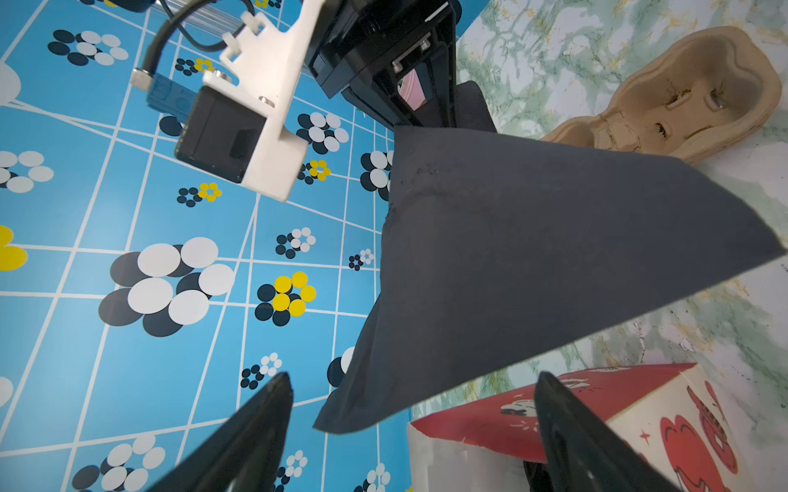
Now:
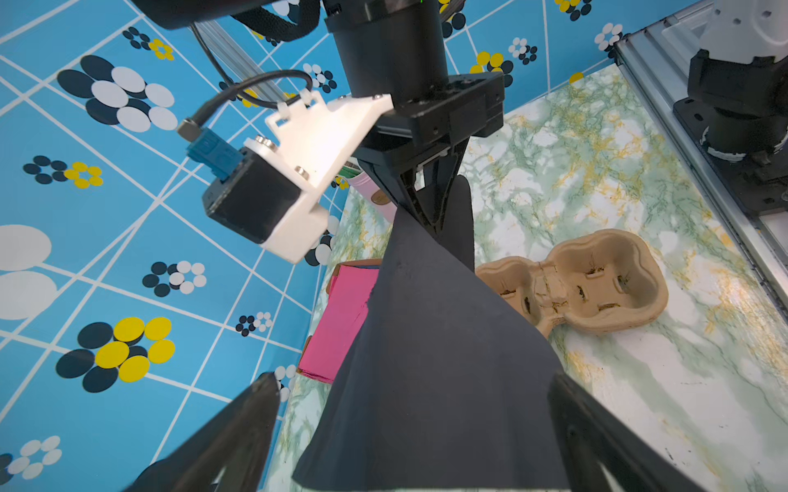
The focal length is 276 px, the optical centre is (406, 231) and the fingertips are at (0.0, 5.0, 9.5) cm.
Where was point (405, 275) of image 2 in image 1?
[430, 175]
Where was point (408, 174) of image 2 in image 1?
[385, 77]
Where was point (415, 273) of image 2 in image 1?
[440, 168]
